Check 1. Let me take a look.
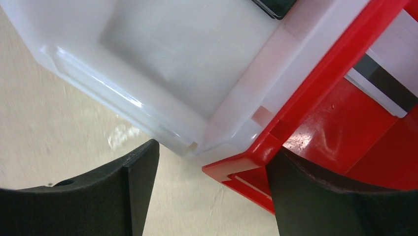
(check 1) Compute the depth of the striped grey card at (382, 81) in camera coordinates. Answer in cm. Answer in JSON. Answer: {"value_cm": 16.1}
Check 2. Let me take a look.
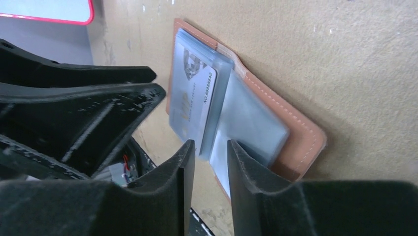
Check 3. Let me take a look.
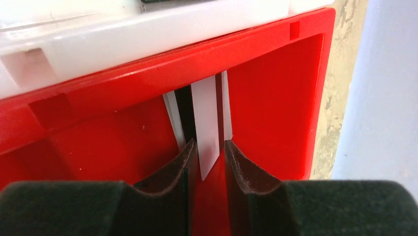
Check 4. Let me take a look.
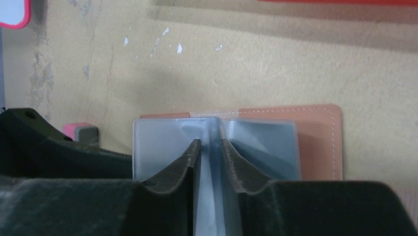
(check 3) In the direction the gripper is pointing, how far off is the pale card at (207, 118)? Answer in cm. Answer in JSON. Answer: {"value_cm": 2.4}
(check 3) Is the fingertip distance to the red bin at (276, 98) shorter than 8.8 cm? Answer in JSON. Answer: {"value": true}
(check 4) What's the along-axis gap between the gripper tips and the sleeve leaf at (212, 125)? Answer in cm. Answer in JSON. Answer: {"value_cm": 1.2}
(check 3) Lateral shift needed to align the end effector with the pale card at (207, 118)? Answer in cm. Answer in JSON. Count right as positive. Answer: {"right_cm": -0.3}
